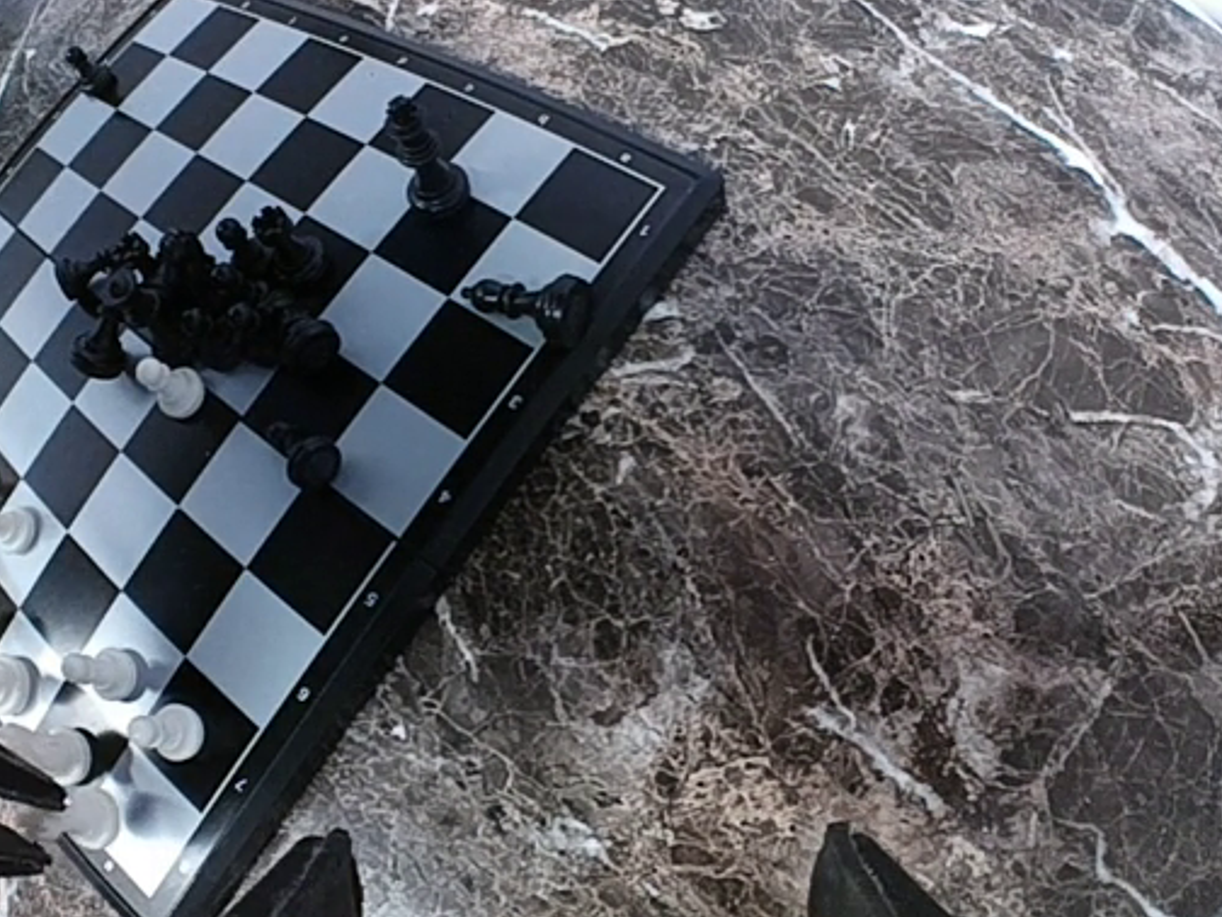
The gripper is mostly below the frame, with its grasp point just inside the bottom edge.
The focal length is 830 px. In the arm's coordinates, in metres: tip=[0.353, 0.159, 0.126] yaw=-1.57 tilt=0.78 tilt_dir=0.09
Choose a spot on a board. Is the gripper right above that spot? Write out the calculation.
Board: pixel (267, 597)
Spot straight below the gripper: (630, 805)
Gap right in the image ~ -0.097 m
Gap up in the image ~ 0.054 m
Image right, in the arm's axes = (cos(yaw), sin(yaw)) = (cos(-1.57), sin(-1.57)) = (0.001, -1.000)
Image up, in the arm's axes = (-sin(yaw), cos(yaw)) = (1.000, 0.001)
Move = gap right * image right + gap up * image up = -0.097 * (0.001, -1.000) + 0.054 * (1.000, 0.001) = (0.054, 0.097) m
Target = tip + move = (0.353, 0.159) + (0.054, 0.097) = (0.407, 0.256) m
Length of the move = sqrt(0.054**2 + 0.097**2) = 0.111 m
Lined up (within 0.02 m)? 0.111 >= 0.02, so no
